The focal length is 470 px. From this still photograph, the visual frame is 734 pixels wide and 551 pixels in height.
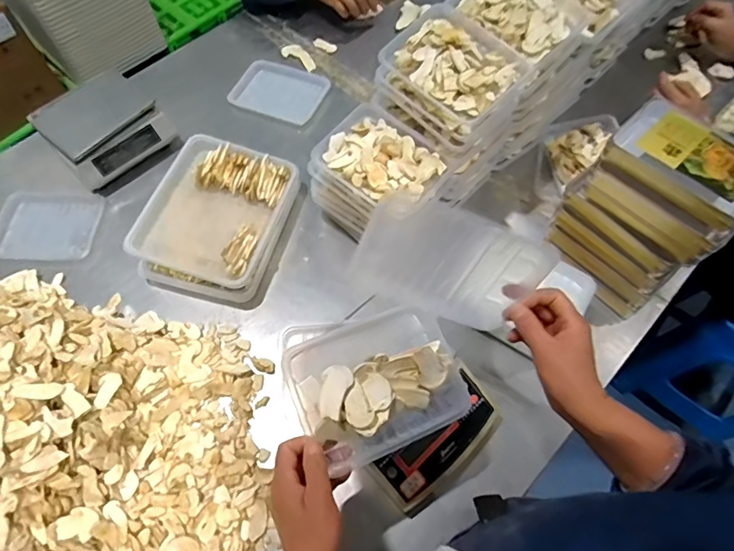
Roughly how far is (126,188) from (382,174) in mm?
517

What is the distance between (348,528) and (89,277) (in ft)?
1.956

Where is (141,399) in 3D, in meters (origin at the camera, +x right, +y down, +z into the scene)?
(-0.322, 0.176, 0.658)

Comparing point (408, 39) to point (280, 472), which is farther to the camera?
point (408, 39)

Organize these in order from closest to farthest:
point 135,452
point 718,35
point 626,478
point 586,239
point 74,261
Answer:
point 626,478 → point 135,452 → point 586,239 → point 74,261 → point 718,35

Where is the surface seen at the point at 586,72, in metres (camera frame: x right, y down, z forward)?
(0.416, -0.385, 0.897)

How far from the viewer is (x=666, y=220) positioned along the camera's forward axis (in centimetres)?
59.9

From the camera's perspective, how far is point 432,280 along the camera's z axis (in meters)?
0.507

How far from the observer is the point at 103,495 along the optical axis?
60.2cm

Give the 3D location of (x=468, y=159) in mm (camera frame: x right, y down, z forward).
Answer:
(151, -174, 705)

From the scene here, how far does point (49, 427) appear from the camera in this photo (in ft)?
1.884

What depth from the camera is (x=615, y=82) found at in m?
1.324

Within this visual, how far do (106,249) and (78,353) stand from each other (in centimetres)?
24.1

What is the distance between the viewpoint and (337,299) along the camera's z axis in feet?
2.506

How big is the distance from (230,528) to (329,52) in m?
0.927

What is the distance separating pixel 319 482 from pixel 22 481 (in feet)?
1.287

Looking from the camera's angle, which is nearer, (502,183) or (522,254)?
(522,254)

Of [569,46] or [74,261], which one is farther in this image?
[74,261]

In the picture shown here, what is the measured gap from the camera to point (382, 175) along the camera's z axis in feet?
2.198

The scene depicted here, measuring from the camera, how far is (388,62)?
0.654 m

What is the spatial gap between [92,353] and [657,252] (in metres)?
0.797

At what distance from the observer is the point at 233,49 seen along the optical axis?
1049 mm

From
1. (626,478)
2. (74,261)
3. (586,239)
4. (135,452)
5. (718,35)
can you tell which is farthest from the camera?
(718,35)
